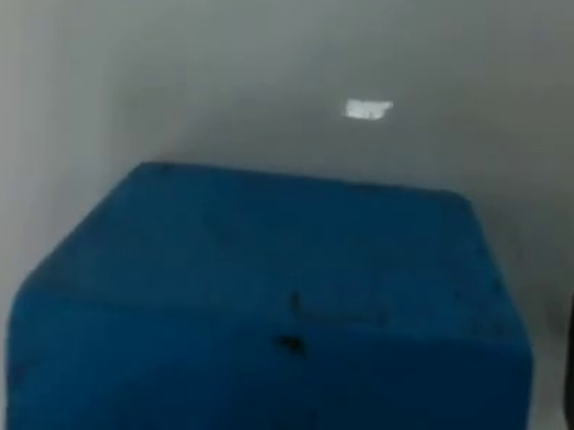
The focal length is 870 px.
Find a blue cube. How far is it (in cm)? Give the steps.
Pixel: (230, 300)
Edge pixels: (17, 296), (508, 296)
Apparent size = 508 - 17 = 491 px
Real size ≈ 5.1 cm
Distance = focal length * real size / apparent size = 870 * 5.1 / 491 = 9.0 cm
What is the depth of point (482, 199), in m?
0.136
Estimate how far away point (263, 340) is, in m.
0.085
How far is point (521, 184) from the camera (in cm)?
13.5
